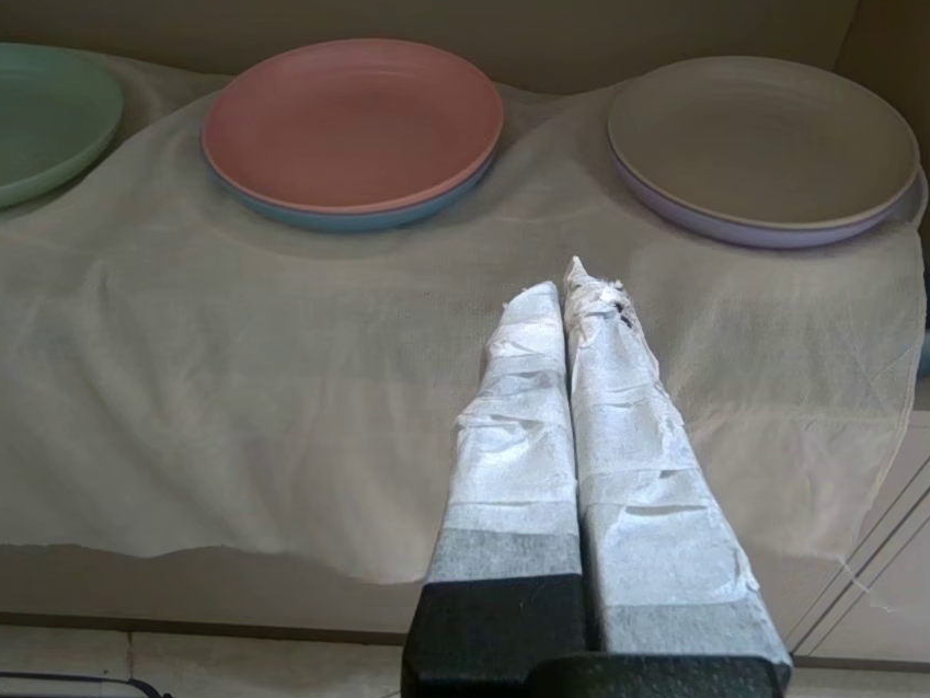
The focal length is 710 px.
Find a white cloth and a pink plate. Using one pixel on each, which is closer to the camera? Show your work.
White cloth: pixel (134, 372), depth ≈ 41.9 cm
Pink plate: pixel (353, 128), depth ≈ 49.7 cm
Compare the depths: 41.9 < 49.7
Closer: white cloth
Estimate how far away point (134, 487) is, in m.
0.482
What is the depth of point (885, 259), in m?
0.415
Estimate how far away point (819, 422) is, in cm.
44.1
